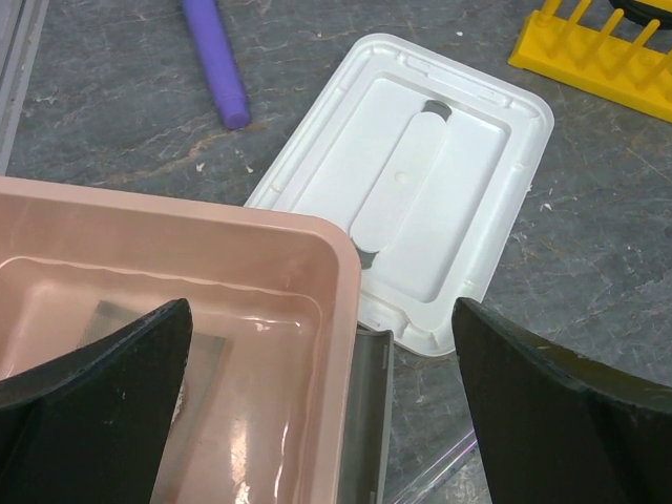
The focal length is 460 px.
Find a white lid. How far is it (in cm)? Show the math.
Position in the image: (407, 160)
Edges: (301, 124), (505, 241)
Size in the image = sqrt((505 - 301)^2 + (241 - 124)^2) = 235 px
True size: about 22.0 cm
Distance = focal length * true size / size in the image = 460 * 22.0 / 235 = 43.1 cm
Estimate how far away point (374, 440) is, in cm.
22.9
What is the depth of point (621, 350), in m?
0.381
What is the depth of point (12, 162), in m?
0.431
